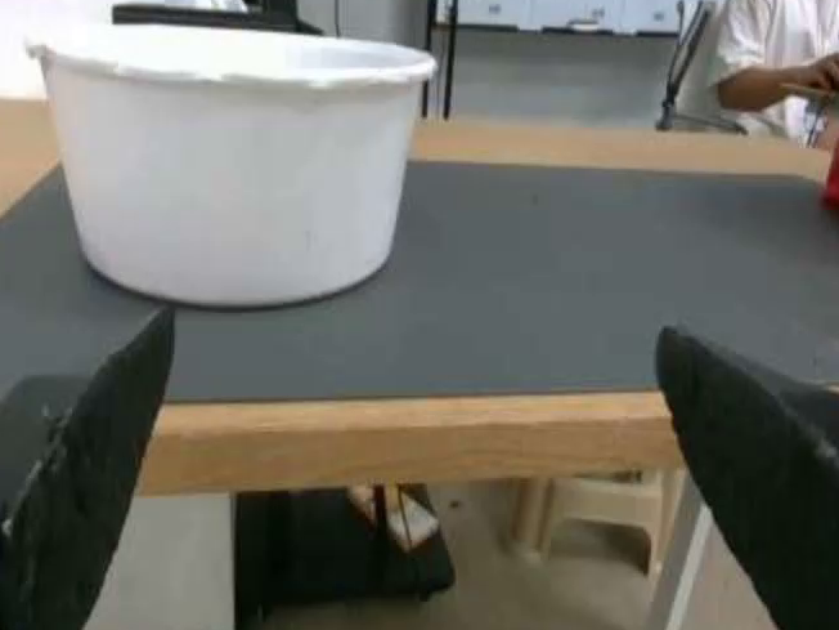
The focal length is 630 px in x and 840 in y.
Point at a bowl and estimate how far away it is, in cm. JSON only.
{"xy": [230, 156], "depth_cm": 29.8}
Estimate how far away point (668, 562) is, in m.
1.208
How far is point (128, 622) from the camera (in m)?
1.107
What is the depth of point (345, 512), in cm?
141.1
